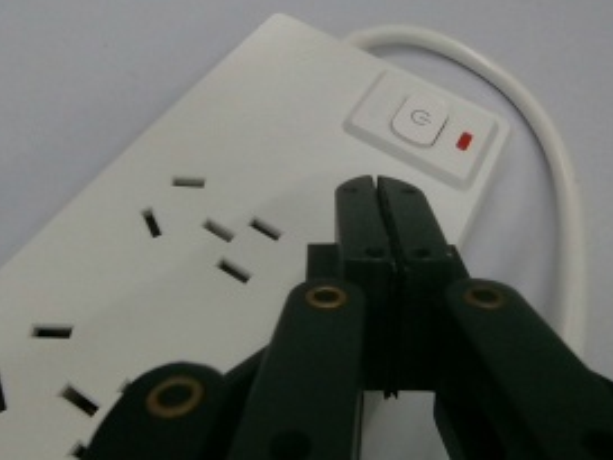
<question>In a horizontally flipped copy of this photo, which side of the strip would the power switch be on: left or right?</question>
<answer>left</answer>
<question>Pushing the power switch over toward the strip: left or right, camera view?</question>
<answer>left</answer>
